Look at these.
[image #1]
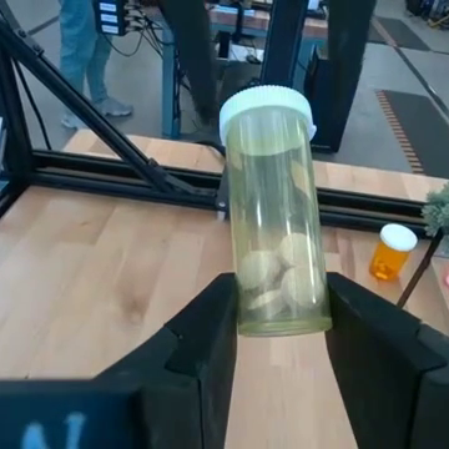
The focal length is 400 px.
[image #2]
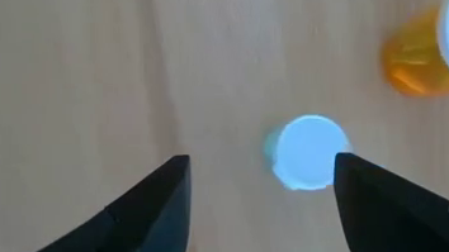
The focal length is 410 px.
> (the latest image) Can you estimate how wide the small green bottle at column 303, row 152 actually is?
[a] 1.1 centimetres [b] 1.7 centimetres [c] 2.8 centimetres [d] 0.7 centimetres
[c]
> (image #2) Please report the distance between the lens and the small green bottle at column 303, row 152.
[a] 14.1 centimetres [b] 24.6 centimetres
[a]
